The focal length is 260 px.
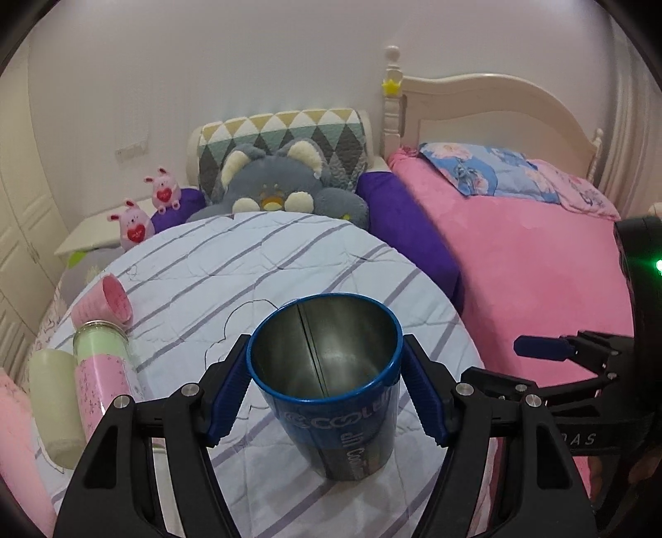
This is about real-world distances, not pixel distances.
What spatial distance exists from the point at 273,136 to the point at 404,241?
634 millimetres

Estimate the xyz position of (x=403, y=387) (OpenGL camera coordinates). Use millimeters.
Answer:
(61, -90, -181)

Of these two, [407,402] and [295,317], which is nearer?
[295,317]

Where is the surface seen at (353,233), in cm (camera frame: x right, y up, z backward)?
(3.8, 5.3, -34.1)

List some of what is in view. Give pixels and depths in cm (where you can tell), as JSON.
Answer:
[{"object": "striped quilt", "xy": [248, 265], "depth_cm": 30.3}, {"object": "cup", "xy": [331, 397]}]

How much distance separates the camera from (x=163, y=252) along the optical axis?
1.081 ft

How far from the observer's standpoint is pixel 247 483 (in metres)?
0.129

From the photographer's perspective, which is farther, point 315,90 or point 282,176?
point 315,90

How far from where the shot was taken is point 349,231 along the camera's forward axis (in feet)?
1.133

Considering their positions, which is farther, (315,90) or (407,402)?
(315,90)

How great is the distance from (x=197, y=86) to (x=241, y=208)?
0.674m

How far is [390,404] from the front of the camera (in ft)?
0.329

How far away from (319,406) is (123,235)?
732 millimetres

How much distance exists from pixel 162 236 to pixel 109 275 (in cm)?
15.8

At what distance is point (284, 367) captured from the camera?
0.401 feet

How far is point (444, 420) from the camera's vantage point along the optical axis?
61 mm

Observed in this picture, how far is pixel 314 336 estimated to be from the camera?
130 millimetres

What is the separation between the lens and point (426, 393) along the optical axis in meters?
0.075
